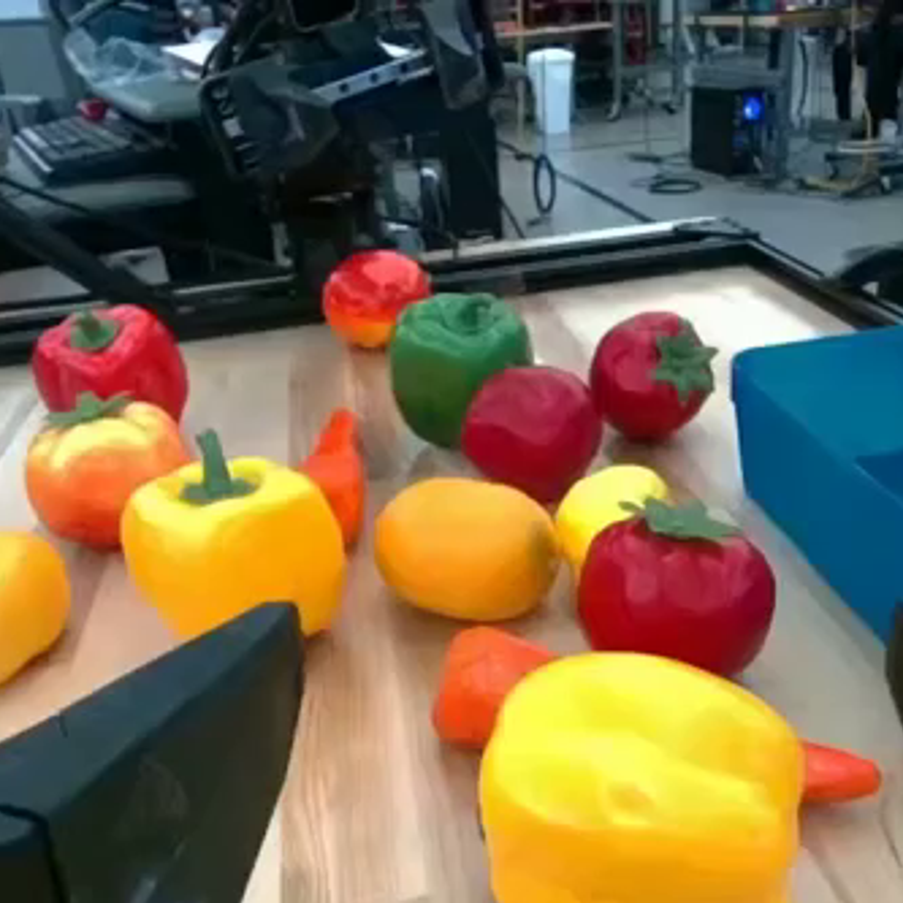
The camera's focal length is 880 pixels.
Suppose a toy car drives from the orange carrot at (x=844, y=776) straight to the photo's right side. Does it have to cross the middle of the photo?
a) no b) yes
Answer: a
To shift a zoomed-in viewing window from the orange carrot at (x=844, y=776) over to the yellow pepper at (x=641, y=768), would the window move right or left?
a) right b) left
Answer: b
